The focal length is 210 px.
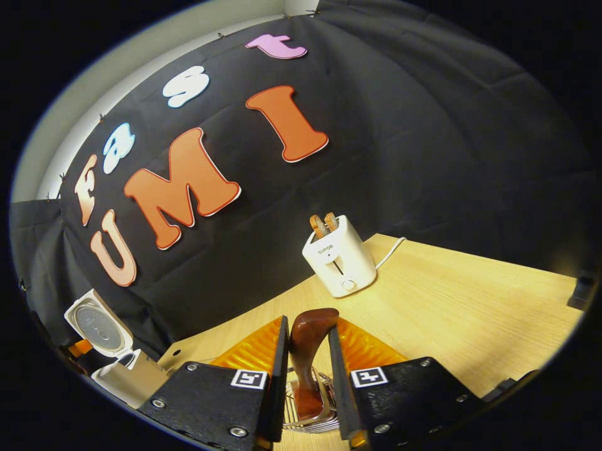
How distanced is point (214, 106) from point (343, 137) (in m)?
0.446

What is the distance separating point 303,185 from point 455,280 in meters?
0.487

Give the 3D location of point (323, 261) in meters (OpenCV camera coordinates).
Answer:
(0.048, 0.086, 0.411)

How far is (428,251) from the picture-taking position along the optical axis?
39.0 cm

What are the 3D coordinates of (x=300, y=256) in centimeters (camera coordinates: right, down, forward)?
(-0.3, 11.3, 63.5)

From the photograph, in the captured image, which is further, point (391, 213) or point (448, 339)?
point (391, 213)

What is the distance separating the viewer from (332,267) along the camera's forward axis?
1.353 ft

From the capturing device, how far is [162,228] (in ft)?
1.797

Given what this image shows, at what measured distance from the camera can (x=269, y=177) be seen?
57.1 cm

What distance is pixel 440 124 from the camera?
0.442m

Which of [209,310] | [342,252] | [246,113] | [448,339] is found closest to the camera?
[448,339]

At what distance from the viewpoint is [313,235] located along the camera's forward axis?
533mm

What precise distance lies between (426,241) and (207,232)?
72.7 centimetres

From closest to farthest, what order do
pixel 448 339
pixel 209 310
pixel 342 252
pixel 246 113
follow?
pixel 448 339 → pixel 342 252 → pixel 246 113 → pixel 209 310

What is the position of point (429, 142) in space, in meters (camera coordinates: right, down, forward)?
(0.403, -0.300, 0.484)

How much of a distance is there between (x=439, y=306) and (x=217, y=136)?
72.2 centimetres

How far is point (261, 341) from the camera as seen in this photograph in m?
0.102

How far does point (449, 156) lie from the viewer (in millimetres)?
465

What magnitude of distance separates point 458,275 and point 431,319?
0.112 m

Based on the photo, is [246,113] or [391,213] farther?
[391,213]

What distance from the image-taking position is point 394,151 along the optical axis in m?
0.556

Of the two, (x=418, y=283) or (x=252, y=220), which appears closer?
(x=418, y=283)

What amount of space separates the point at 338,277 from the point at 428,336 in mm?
242
